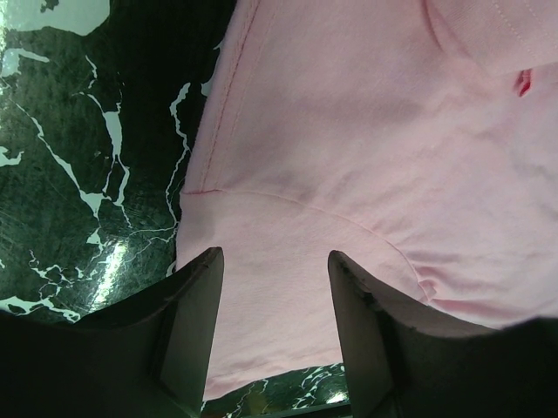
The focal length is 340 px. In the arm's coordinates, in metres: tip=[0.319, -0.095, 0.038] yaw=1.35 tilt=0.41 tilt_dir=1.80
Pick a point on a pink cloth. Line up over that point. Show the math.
Pink cloth: at (382, 132)
Where the gripper would land: (257, 220)
Offset right in the picture ≈ 0.063 m
Offset up in the picture ≈ 0.037 m
Picture right, in the arm's axes = (cos(yaw), sin(yaw)) = (cos(1.35), sin(1.35)) = (0.219, 0.976)
Picture up, in the arm's axes = (-sin(yaw), cos(yaw)) = (-0.976, 0.219)
Move = offset right × picture right + offset up × picture up = 0.063 × (0.219, 0.976) + 0.037 × (-0.976, 0.219) = (-0.022, 0.070) m
Goal = tip + move = (0.319, -0.095) + (-0.022, 0.070) = (0.297, -0.025) m
Distance to move = √((-0.022)² + 0.070²) = 0.073 m
Lined up before moving (within 0.02 m)? 0.073 ≥ 0.02, so no
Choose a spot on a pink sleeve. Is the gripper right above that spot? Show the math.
Pink sleeve: at (508, 35)
Where the gripper would land: (257, 220)
Offset right in the picture ≈ 0.099 m
Offset up in the picture ≈ 0.081 m
Picture right, in the arm's axes = (cos(yaw), sin(yaw)) = (cos(1.35), sin(1.35)) = (0.219, 0.976)
Picture up, in the arm's axes = (-sin(yaw), cos(yaw)) = (-0.976, 0.219)
Move = offset right × picture right + offset up × picture up = 0.099 × (0.219, 0.976) + 0.081 × (-0.976, 0.219) = (-0.057, 0.114) m
Goal = tip + move = (0.319, -0.095) + (-0.057, 0.114) = (0.262, 0.019) m
Distance to move = √((-0.057)² + 0.114²) = 0.127 m
Lined up (within 0.02 m)? 0.127 ≥ 0.02, so no
